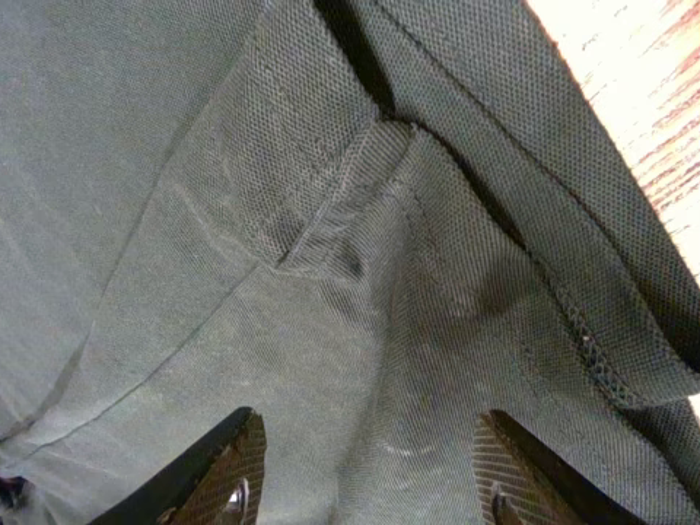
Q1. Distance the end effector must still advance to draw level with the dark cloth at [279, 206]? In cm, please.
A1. 4.7 cm

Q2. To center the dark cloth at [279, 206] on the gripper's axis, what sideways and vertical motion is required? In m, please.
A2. left by 0.023 m; up by 0.032 m

